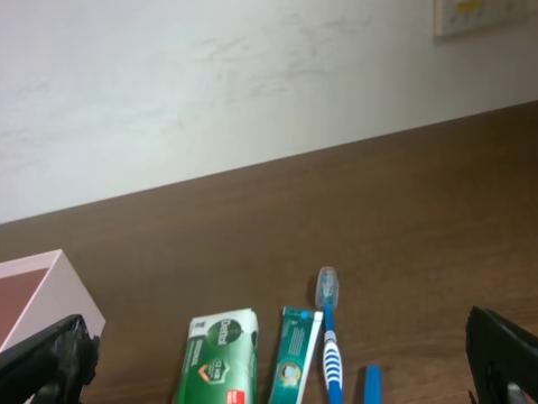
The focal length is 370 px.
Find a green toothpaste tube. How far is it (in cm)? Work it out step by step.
Position in the image: (300, 324)
Endpoints: (278, 355), (310, 360)
Size in the image = √((310 - 278)² + (360 - 355)²) = 32 px
Physical size ≈ 2.4 cm
Distance = focal length × physical size / size in the image = 370 × 2.4 / 32 = 27.8 cm
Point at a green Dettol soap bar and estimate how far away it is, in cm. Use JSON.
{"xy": [218, 382], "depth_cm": 24.3}
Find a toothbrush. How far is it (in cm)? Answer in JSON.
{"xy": [327, 284], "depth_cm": 31.3}
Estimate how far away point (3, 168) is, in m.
0.595
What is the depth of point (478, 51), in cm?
58.0
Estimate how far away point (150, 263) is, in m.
0.436
